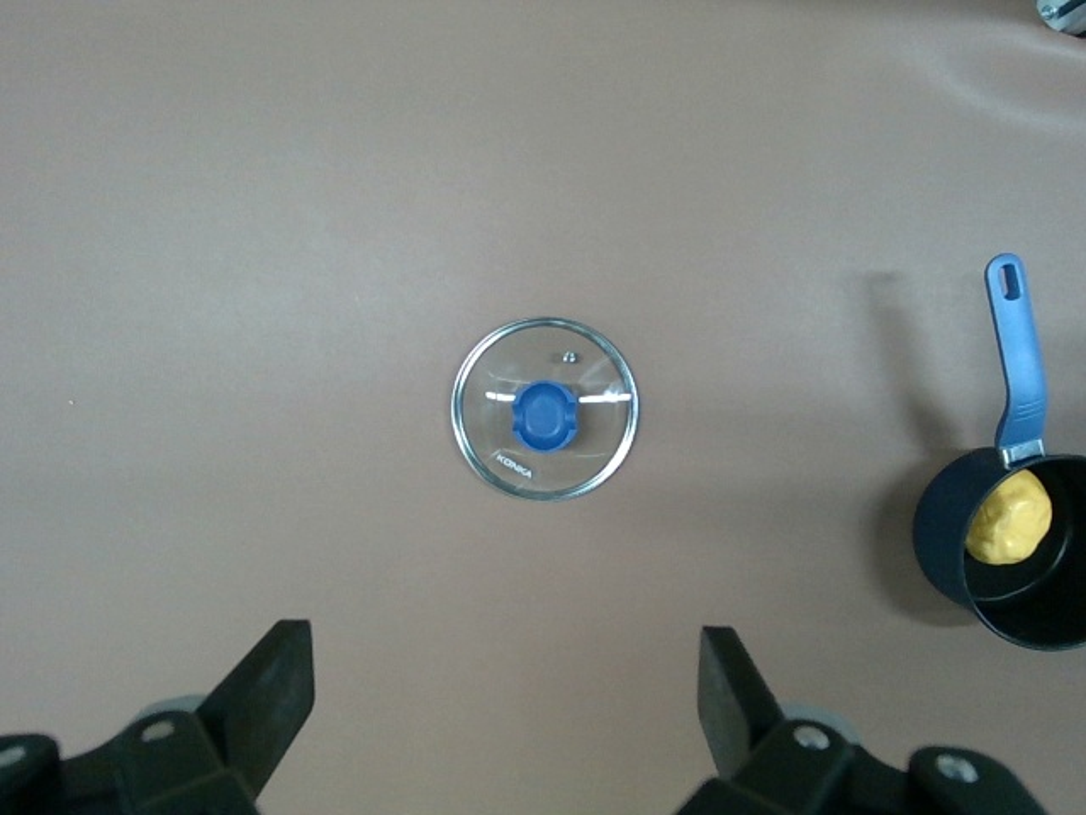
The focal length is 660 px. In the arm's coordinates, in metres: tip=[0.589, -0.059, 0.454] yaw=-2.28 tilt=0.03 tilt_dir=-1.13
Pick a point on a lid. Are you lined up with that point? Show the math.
Lid: pixel (545, 394)
Going straight down, the gripper lands at: (533, 451)
Offset right in the image ≈ 0.013 m
Offset up in the image ≈ 0.054 m
Image right, in the arm's axes = (cos(yaw), sin(yaw)) = (cos(-2.28), sin(-2.28)) = (-0.651, -0.759)
Image up, in the arm's axes = (-sin(yaw), cos(yaw)) = (0.759, -0.651)
Move = offset right × image right + offset up × image up = 0.013 × (-0.651, -0.759) + 0.054 × (0.759, -0.651) = (0.033, -0.045) m
Goal = tip + move = (0.589, -0.059) + (0.033, -0.045) = (0.622, -0.104) m
Length of the move = √(0.033² + (-0.045)²) = 0.056 m
Lined up (within 0.02 m)? 0.056 ≥ 0.02, so no
